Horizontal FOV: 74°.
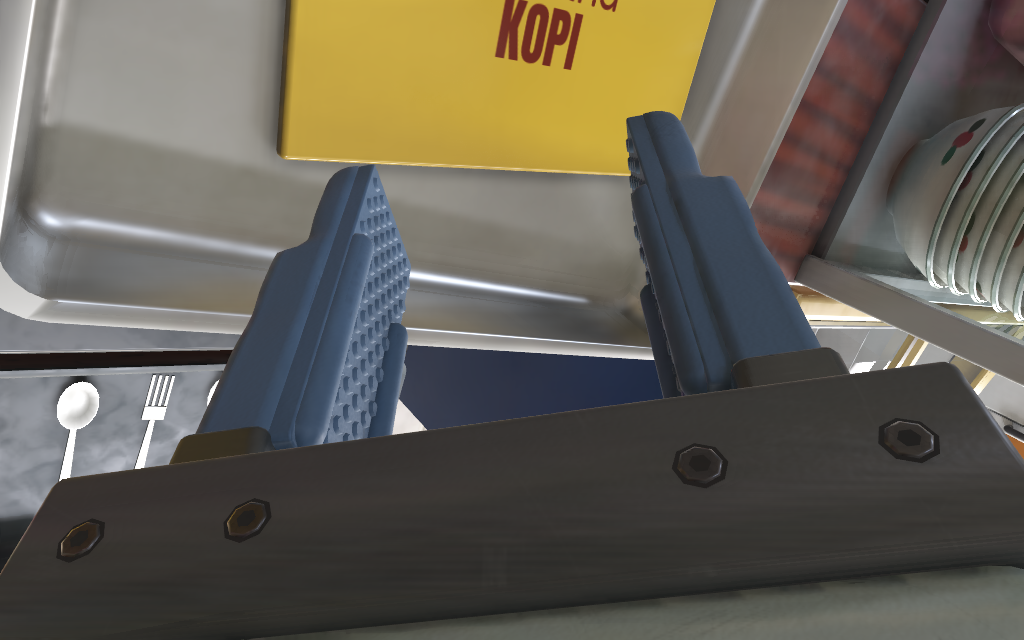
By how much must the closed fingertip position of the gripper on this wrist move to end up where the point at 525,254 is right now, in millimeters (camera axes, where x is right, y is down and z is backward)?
(8, -8, -211)

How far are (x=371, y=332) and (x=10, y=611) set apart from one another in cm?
6.9

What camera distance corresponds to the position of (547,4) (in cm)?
29.3

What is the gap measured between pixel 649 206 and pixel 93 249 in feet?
0.655

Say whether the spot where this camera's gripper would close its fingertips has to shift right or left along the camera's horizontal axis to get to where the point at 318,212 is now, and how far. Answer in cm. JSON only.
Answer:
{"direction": "left", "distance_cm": 3.7}

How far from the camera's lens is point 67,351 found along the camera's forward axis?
607mm

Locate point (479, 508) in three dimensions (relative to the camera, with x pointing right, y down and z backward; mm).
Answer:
(-3, 17, -62)

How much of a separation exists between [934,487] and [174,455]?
8.4cm

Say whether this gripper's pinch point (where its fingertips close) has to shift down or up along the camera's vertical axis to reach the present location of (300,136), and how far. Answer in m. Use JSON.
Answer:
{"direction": "up", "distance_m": 0.041}

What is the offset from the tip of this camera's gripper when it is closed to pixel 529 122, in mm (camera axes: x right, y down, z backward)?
(8, -64, -164)

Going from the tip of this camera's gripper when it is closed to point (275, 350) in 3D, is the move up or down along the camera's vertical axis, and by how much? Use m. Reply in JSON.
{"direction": "down", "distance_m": 0.032}

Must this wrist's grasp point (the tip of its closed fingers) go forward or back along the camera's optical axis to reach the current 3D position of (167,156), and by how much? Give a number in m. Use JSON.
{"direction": "forward", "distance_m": 0.088}

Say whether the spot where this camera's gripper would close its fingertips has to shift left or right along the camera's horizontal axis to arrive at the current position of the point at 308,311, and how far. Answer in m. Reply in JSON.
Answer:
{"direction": "left", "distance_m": 0.032}

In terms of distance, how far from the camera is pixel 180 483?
72 millimetres

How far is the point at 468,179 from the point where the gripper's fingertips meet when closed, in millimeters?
174

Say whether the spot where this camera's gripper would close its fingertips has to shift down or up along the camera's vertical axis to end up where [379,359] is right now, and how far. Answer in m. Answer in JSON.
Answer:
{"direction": "down", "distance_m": 0.035}

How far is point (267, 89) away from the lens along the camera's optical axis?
0.249 m

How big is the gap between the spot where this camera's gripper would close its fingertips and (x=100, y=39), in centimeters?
15.4

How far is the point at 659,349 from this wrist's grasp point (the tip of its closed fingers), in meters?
0.052

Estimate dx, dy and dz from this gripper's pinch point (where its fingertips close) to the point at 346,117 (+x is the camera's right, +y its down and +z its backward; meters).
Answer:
(-0.063, -0.051, -0.112)
